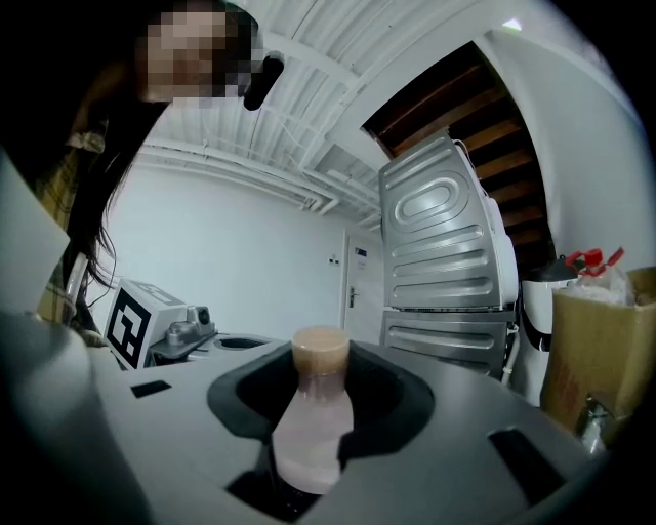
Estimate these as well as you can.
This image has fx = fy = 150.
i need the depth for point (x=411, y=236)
about 62.8 centimeters

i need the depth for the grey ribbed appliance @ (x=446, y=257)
about 48.8 centimeters

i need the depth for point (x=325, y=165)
about 178.4 centimeters

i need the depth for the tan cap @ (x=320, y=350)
about 7.8 centimeters

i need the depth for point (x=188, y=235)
about 136.2 centimeters

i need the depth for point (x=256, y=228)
about 180.0 centimeters

